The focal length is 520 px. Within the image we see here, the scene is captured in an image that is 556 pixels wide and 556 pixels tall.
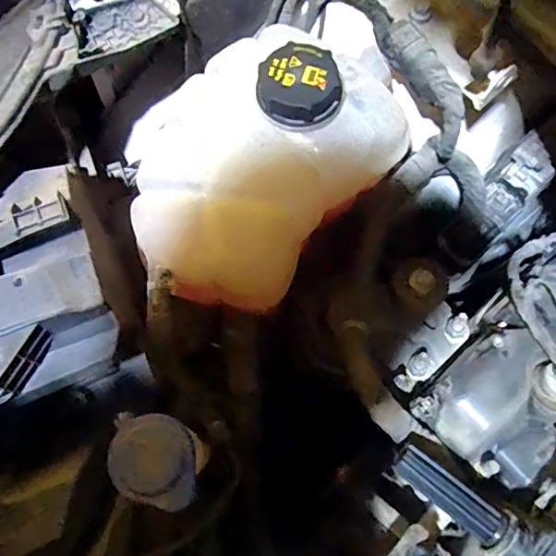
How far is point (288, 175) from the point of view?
385 millimetres

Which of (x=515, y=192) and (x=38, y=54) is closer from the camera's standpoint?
(x=38, y=54)

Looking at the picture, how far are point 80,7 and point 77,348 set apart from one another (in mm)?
280

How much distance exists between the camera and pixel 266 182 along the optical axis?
0.38 meters

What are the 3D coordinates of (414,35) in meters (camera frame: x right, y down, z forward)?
(0.104, -0.185, 0.399)

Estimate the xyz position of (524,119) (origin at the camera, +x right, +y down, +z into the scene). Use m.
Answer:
(0.225, -0.145, 0.477)

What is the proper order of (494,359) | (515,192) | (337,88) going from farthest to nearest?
(515,192) > (494,359) > (337,88)

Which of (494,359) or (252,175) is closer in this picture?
(252,175)

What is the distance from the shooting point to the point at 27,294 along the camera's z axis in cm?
33.0

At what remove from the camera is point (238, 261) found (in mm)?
402

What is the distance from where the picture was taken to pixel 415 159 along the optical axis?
0.46m

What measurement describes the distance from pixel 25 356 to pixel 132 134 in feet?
0.94

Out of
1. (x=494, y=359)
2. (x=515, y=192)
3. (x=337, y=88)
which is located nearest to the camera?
(x=337, y=88)

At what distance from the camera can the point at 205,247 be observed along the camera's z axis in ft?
1.27

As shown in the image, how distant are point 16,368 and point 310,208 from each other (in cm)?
23.3

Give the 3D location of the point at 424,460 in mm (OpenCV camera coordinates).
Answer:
(107, 133, 382)

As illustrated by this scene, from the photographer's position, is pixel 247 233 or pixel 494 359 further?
pixel 494 359

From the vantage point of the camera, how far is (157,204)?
0.39 meters

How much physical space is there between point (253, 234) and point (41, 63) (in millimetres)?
200

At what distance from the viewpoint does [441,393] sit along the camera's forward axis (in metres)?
0.44

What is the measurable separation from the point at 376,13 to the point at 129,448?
400 millimetres

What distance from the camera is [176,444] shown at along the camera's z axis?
1.086 feet

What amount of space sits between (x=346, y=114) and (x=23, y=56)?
24.1cm
